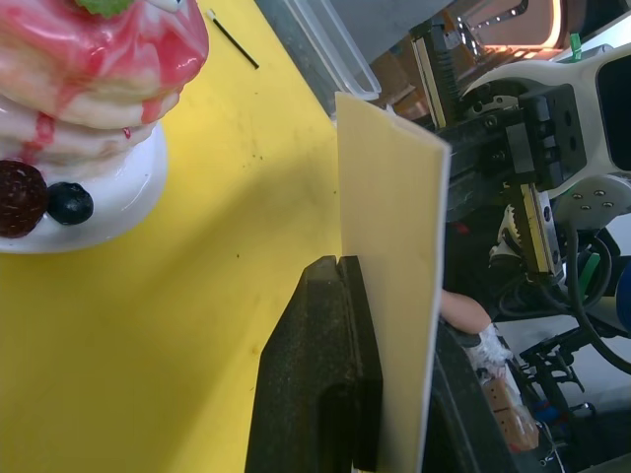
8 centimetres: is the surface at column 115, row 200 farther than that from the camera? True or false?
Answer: True.
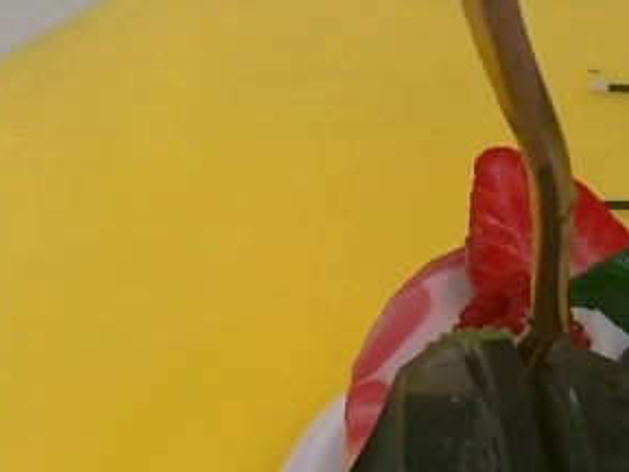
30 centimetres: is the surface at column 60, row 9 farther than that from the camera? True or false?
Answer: True.
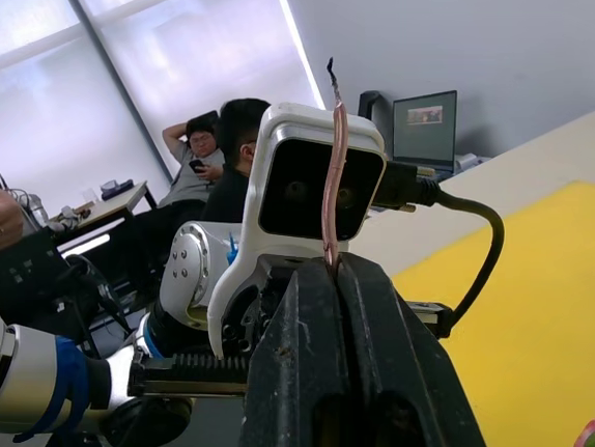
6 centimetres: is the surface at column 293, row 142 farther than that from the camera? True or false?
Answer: True.
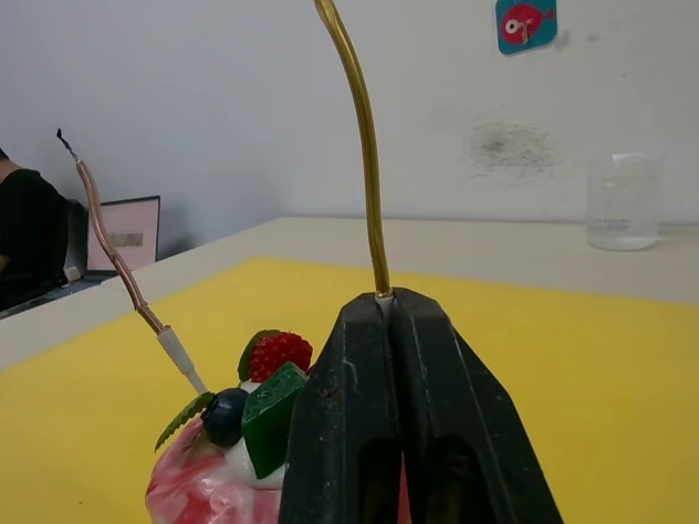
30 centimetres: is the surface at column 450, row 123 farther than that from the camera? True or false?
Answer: True.
